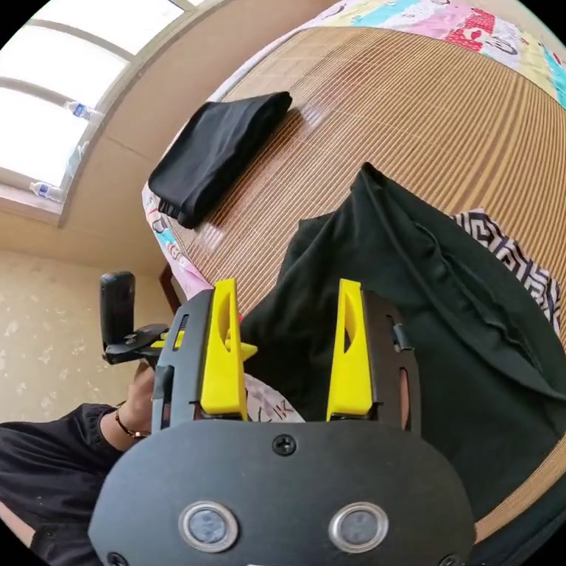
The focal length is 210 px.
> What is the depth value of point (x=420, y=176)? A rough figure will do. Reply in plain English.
From the viewpoint of this photo, point (x=420, y=176) is 19 cm away.
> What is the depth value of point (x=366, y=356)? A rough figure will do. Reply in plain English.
From the viewpoint of this photo, point (x=366, y=356) is 7 cm away.
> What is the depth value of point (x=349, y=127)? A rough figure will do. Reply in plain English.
From the viewpoint of this photo, point (x=349, y=127) is 24 cm away.
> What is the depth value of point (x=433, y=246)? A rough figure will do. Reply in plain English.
From the viewpoint of this photo, point (x=433, y=246) is 16 cm away.
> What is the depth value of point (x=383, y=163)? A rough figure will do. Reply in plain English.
From the viewpoint of this photo, point (x=383, y=163) is 21 cm away.
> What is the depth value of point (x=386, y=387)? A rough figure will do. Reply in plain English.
From the viewpoint of this photo, point (x=386, y=387) is 6 cm away.
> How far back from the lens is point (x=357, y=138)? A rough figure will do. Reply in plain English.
Point (x=357, y=138) sits 23 cm from the camera.
